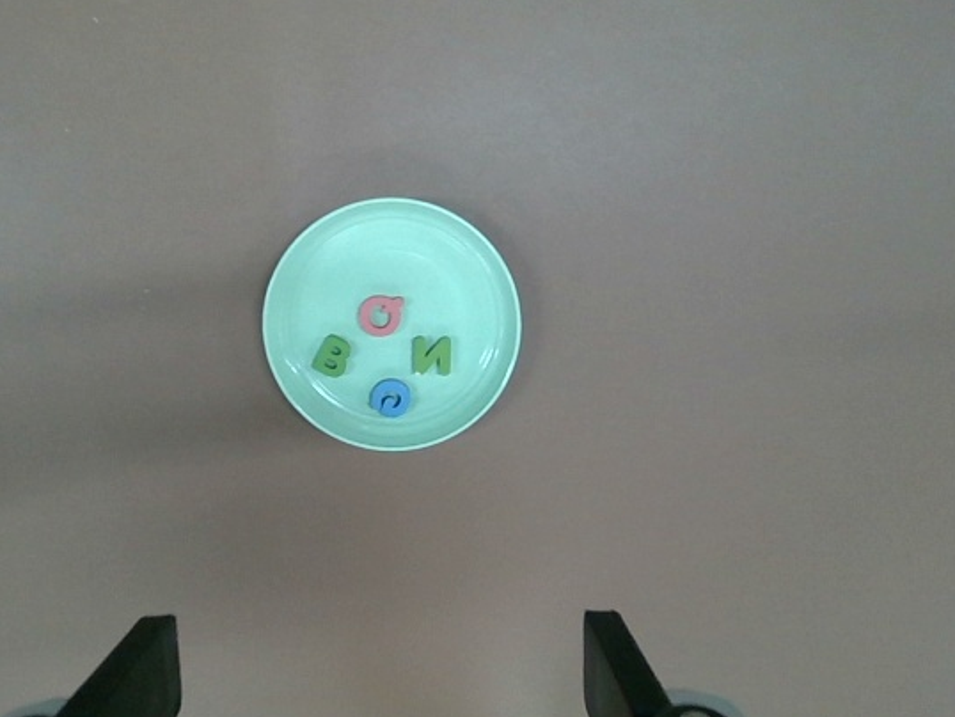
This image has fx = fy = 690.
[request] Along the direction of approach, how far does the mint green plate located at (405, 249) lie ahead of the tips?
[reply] 38.3 centimeters
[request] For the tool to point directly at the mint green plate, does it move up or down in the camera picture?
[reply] up
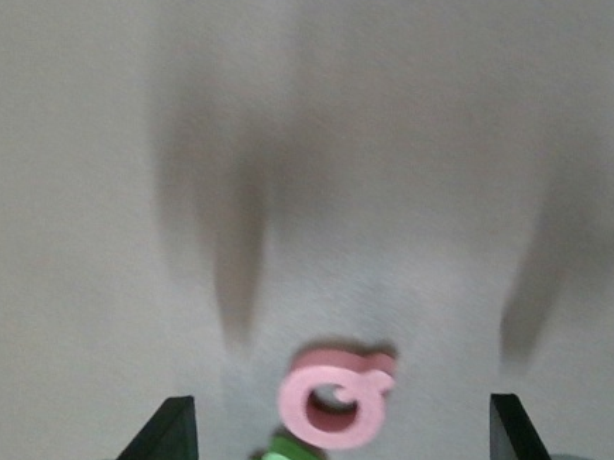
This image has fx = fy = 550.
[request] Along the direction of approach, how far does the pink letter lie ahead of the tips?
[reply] 0.6 centimeters
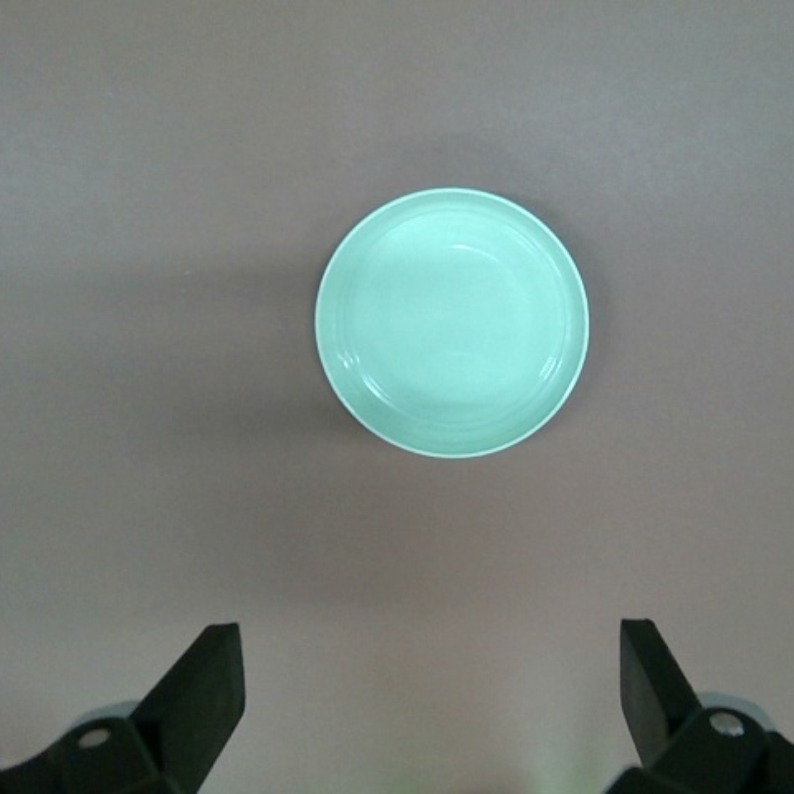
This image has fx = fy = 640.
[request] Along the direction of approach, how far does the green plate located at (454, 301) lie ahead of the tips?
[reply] 32.9 centimeters
